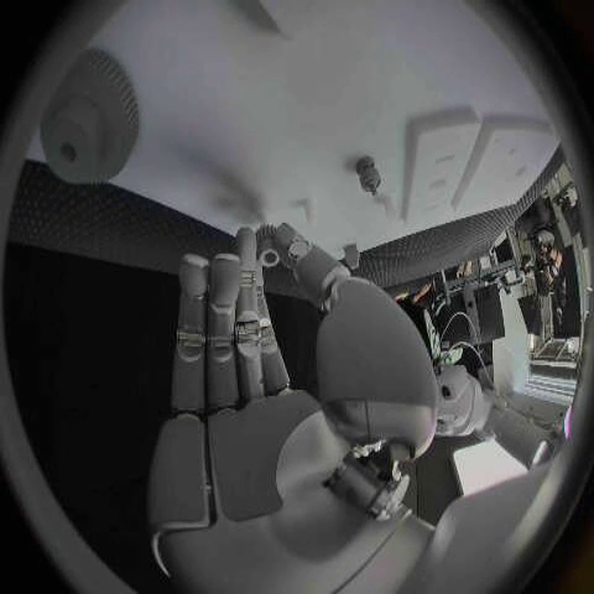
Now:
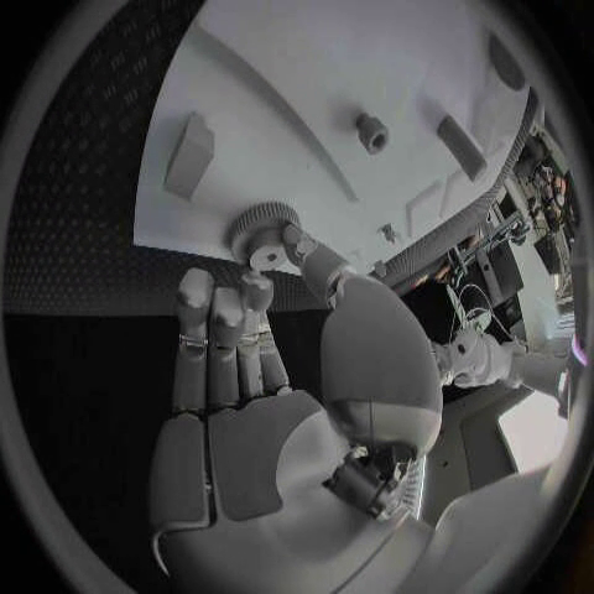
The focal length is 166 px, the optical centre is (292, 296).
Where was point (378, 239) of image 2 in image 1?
[348, 192]
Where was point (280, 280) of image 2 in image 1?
[177, 225]
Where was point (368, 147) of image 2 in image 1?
moved
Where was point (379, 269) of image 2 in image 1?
[349, 255]
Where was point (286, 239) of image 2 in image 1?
moved
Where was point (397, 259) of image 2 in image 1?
[380, 255]
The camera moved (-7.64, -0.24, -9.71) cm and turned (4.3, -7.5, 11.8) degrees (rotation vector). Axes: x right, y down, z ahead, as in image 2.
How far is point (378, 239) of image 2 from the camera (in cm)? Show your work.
In image 1: (348, 192)
Lens distortion: too large to triangulate
Depth: about 21.9 cm
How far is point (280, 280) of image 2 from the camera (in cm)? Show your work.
In image 1: (177, 225)
Lens distortion: too large to triangulate
Depth: about 23.7 cm
